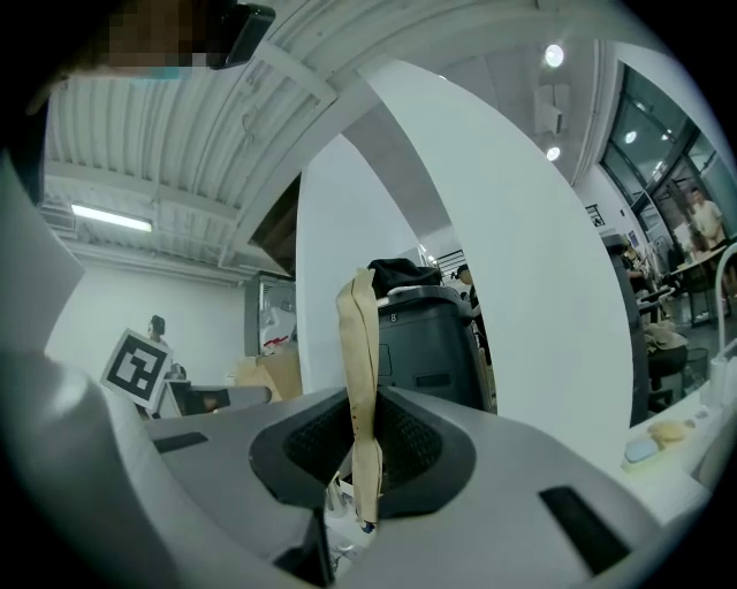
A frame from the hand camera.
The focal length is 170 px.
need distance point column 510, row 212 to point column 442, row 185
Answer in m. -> I'd say 0.127 metres.
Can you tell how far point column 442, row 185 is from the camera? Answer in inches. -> Maybe 10.4 inches.
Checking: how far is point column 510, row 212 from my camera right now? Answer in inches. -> Approximately 7.5 inches.
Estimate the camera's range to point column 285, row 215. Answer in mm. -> The camera is 1751 millimetres from point column 285, row 215.
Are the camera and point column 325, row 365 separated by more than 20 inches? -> yes
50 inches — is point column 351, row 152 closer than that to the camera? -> no
